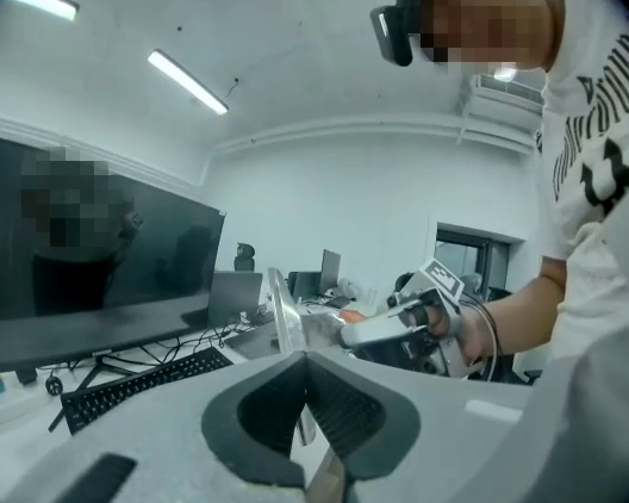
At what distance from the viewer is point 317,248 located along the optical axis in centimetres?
242.9

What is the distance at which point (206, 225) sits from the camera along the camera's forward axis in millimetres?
462

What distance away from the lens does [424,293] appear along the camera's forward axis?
0.209 meters

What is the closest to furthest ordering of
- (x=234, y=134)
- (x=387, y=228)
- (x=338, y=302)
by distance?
(x=338, y=302) → (x=387, y=228) → (x=234, y=134)

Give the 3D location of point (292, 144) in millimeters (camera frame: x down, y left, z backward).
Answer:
(-1839, 358, -2856)

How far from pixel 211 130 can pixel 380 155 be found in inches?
129.86

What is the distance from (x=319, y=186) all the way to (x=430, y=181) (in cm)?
147.8

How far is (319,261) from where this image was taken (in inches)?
94.10

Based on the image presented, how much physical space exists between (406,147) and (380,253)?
1.518m

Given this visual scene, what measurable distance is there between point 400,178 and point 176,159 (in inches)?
153.51

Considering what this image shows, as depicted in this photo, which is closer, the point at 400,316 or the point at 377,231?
the point at 400,316

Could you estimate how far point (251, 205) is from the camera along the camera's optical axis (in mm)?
2973

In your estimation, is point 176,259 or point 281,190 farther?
point 281,190

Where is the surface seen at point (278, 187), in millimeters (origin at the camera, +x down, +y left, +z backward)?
(-1044, 580, -2819)

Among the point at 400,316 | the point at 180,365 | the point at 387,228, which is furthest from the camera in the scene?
the point at 387,228

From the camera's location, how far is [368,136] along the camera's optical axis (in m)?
2.382

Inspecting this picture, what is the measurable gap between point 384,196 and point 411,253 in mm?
793

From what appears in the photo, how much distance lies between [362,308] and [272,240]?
1729mm

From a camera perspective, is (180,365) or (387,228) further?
(387,228)

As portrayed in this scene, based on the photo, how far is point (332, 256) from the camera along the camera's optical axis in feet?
5.634

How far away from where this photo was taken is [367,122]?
1.939 meters

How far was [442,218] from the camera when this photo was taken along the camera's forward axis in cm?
190.0

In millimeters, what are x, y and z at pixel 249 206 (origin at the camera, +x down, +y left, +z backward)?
(-793, 1122, -2987)
